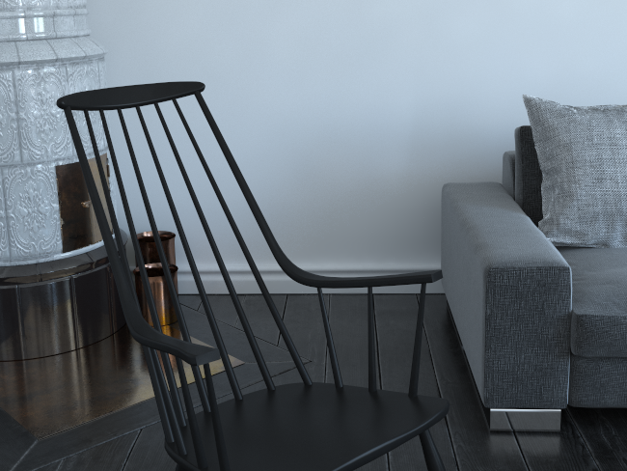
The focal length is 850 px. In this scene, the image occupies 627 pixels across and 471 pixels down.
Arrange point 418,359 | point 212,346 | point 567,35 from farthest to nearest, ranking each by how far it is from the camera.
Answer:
point 567,35, point 212,346, point 418,359

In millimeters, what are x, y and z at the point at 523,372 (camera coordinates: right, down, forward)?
(555, 360, 2350)

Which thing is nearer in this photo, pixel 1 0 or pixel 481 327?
pixel 481 327

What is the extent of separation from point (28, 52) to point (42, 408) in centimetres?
114

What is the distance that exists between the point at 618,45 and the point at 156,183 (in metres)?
1.86

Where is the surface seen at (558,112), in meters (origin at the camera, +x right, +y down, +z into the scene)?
(0.78, -0.40, 2.78)

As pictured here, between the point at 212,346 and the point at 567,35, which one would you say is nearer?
the point at 212,346

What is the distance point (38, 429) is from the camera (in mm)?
2442

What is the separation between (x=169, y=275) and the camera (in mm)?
1875

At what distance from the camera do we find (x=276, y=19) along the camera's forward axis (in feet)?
10.6

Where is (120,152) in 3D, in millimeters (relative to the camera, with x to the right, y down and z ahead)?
(-789, -340, 3403)

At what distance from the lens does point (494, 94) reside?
3293mm

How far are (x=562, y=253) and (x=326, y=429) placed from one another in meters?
1.33

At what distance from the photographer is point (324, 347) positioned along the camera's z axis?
2.99 meters

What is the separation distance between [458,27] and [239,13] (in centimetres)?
84

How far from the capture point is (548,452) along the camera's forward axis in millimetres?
2318

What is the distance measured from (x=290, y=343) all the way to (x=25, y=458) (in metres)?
0.88

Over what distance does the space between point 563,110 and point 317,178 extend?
1.02 metres

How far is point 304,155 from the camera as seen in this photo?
338 centimetres

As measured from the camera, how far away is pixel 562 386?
92.8 inches

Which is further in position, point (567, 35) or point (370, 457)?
point (567, 35)

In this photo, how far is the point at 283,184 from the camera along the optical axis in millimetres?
3418

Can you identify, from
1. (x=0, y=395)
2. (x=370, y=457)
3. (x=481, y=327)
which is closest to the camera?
(x=370, y=457)
